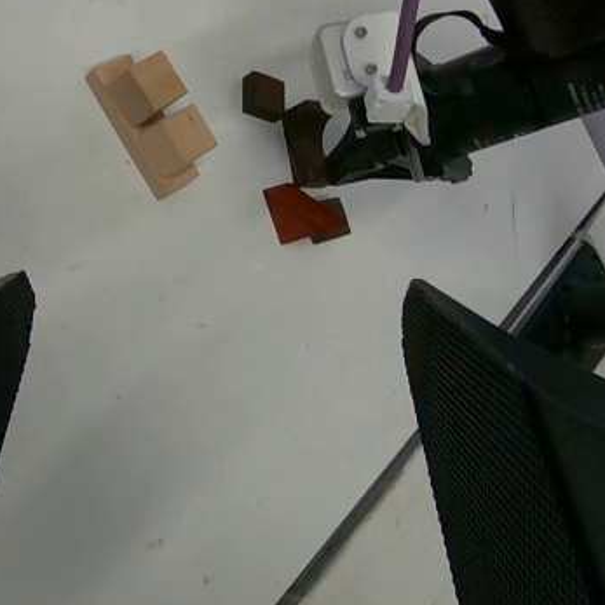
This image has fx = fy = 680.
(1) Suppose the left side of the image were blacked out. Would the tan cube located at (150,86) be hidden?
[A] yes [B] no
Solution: A
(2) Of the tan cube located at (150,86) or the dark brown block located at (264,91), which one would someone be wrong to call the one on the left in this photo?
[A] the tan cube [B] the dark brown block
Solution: B
